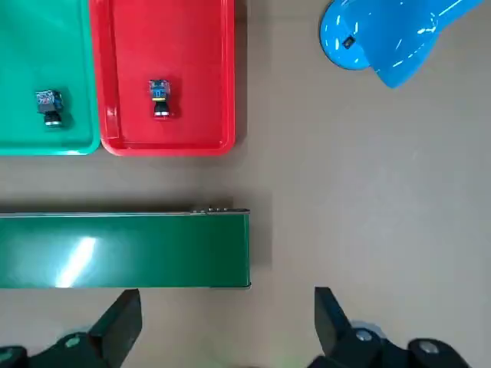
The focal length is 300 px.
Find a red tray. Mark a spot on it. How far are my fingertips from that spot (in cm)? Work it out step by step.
Where the fingertips would meet: pixel (230, 289), depth ≈ 15.6 cm
Red tray: pixel (178, 41), depth ≈ 56.9 cm
Forward = object depth − fingertip depth = 56.9 − 15.6 = 41.3 cm
Right of the fingertips ≈ -12.3 cm
Down from the fingertips ≈ -33.2 cm
Distance = √(forward² + right² + down²) = √(41.3² + (-12.3)² + (-33.2)²) = 54.4 cm
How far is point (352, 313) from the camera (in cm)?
67.7
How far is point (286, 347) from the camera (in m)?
0.694
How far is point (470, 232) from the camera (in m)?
0.639
